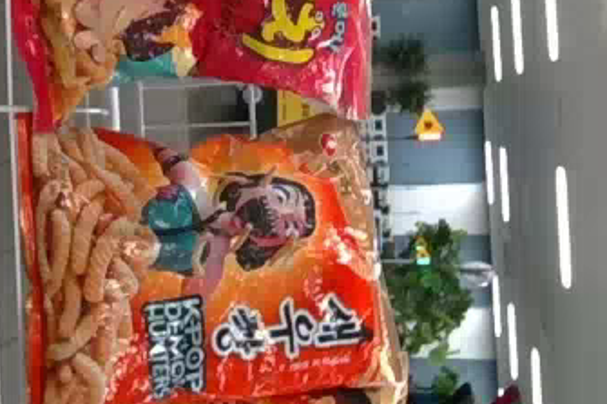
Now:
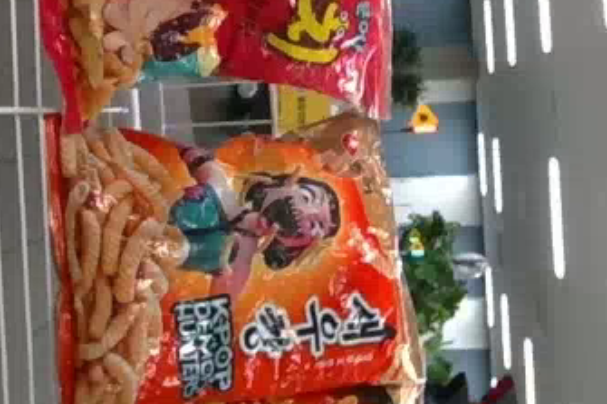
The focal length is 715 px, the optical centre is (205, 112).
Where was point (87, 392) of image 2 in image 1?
[56, 392]
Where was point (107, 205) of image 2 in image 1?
[78, 204]
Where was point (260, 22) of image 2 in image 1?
[234, 23]
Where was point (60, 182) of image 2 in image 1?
[31, 181]
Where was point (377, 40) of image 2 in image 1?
[355, 41]
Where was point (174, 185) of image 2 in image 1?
[147, 185]
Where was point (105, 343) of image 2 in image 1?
[74, 343]
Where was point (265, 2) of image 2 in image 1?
[238, 2]
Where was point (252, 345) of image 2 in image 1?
[225, 346]
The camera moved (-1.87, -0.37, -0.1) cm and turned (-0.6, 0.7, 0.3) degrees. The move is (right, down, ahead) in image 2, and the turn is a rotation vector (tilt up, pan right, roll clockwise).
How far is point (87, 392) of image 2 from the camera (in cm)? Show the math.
Match in image 1: (56, 392)
Lens distortion: small
Corrected for the turn = (56, 392) rotated by (0.6, -0.7, -0.3) degrees = (49, 385)
Shift in x = 49 - 87 = -38 px
Pixels from centre = 49 - 205 = -156 px
Depth = (focal length * move right - pixels from centre * move ahead) / shift = (715 * (-1.87) - (-156) * (-0.1)) / (-38) = (-1337.05 - 15.6) / (-38) = -1352.65 / (-38) = 35.6 cm
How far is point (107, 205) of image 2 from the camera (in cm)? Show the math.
Match in image 1: (78, 204)
Lens distortion: small
Corrected for the turn = (78, 204) rotated by (0.6, -0.7, -0.3) degrees = (70, 197)
Shift in x = 70 - 107 = -37 px
Pixels from centre = 70 - 205 = -135 px
Depth = (focal length * move right - pixels from centre * move ahead) / shift = (715 * (-1.87) - (-135) * (-0.1)) / (-37) = (-1337.05 - 13.5) / (-37) = -1350.55 / (-37) = 36.5 cm
